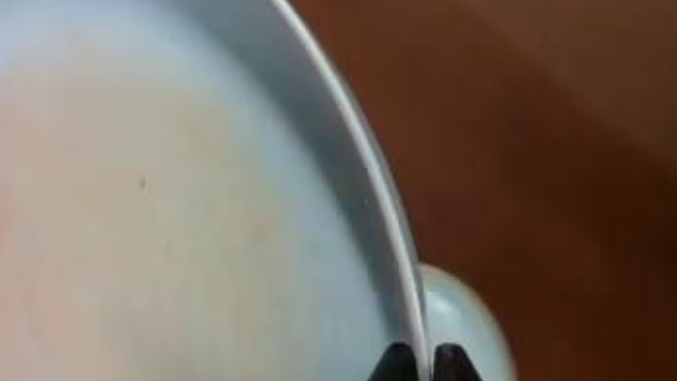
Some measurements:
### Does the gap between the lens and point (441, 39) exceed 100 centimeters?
no

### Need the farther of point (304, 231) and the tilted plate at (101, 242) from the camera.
the tilted plate at (101, 242)

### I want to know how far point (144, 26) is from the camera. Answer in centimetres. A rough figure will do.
about 12 centimeters

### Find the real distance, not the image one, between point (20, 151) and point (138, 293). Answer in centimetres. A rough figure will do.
about 4 centimeters

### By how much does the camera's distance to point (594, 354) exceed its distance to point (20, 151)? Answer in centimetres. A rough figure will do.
about 41 centimeters

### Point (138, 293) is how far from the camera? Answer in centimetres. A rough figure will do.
about 12 centimeters

